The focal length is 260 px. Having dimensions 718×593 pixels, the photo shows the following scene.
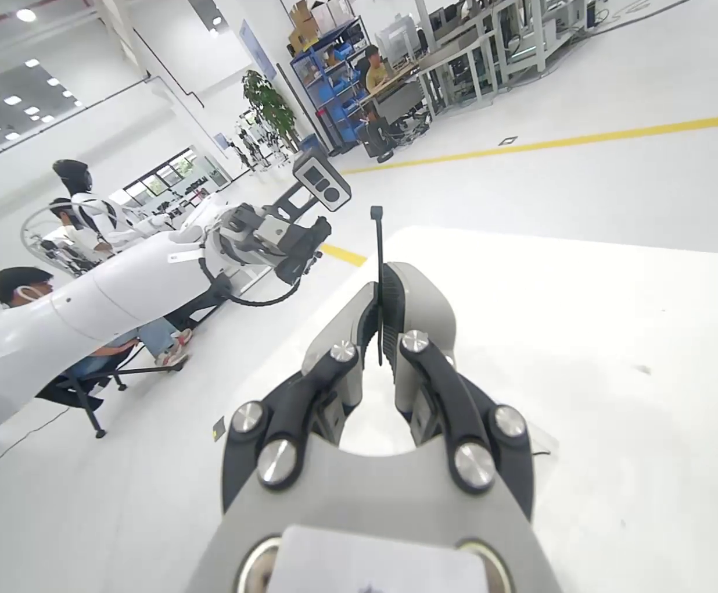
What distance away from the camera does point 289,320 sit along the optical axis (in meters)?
2.003

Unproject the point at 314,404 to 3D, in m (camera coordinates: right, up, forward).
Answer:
(-0.012, -0.030, 0.076)

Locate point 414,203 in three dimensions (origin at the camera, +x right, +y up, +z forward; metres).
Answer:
(0.502, 0.838, 2.221)

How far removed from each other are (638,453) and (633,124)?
2.265m

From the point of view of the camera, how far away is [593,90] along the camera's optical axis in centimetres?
189.4

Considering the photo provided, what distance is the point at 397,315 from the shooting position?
10.5cm

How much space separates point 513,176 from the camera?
5.661 feet

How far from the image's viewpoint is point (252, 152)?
18.901 ft

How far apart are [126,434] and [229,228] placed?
256.7 cm

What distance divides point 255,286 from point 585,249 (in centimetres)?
271.5

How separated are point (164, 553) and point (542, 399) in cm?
177.1

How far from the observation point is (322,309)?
598 millimetres

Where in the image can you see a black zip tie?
[379,248]

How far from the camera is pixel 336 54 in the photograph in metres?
4.006

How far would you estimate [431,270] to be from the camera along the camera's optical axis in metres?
0.502

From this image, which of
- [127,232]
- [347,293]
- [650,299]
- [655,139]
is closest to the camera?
[650,299]

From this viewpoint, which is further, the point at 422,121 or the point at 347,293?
the point at 422,121

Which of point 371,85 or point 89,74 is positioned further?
point 89,74
